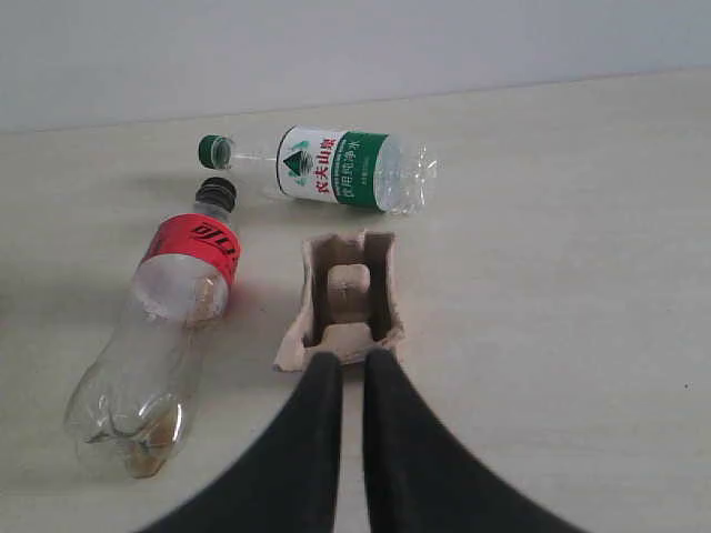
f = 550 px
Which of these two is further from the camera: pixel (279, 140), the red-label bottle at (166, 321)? pixel (279, 140)
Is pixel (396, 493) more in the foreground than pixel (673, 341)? Yes
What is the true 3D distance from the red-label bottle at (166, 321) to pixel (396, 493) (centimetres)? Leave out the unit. 31.0
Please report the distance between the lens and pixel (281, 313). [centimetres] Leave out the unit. 38.6
